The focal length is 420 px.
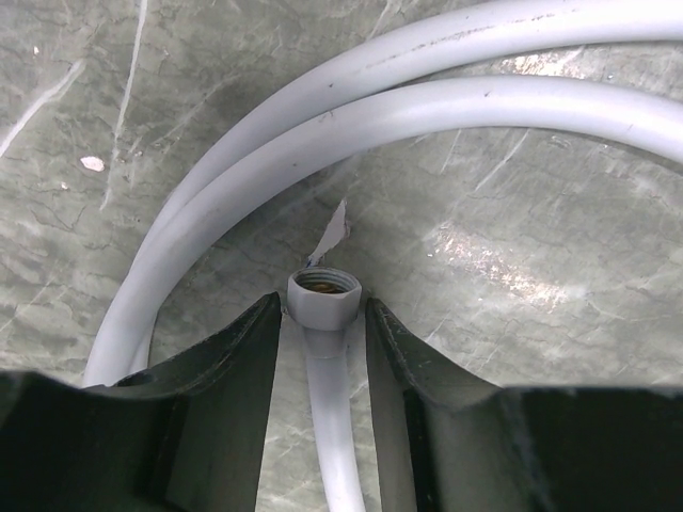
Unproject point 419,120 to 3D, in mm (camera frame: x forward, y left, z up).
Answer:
(118, -23, 39)

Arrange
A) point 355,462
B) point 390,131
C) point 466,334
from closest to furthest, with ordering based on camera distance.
point 390,131 < point 466,334 < point 355,462

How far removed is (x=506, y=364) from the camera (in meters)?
0.156

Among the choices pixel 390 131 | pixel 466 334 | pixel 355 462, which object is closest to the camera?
pixel 390 131

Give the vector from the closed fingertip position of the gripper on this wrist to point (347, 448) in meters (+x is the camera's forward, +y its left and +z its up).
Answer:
(0.021, -0.009, -0.060)

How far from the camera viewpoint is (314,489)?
0.186m

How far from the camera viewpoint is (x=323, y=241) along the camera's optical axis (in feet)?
0.483

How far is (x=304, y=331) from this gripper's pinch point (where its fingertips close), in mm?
10

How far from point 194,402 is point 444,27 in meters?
0.108

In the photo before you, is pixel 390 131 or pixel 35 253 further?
pixel 35 253

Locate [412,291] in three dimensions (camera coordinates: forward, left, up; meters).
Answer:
(0.150, -0.026, -0.012)

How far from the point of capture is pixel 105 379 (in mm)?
147

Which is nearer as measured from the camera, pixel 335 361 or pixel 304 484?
pixel 335 361

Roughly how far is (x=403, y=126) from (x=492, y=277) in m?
0.062

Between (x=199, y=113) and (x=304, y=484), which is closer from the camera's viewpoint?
(x=199, y=113)

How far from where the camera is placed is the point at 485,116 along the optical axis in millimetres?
118

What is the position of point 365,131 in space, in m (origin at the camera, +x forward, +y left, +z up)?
(0.119, -0.007, 0.036)

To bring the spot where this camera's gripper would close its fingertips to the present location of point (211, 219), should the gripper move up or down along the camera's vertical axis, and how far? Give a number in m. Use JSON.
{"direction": "up", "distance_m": 0.030}

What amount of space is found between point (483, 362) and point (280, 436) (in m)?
0.091

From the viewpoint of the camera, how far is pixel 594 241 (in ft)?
0.451

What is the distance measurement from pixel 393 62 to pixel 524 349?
10.9 centimetres

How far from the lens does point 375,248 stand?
0.146m

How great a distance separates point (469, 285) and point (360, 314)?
0.040 metres

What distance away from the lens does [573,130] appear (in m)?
0.120

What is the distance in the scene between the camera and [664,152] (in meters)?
0.119

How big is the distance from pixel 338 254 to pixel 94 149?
0.305 ft

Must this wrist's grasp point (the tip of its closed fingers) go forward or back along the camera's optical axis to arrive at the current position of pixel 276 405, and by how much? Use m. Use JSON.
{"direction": "forward", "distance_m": 0.024}
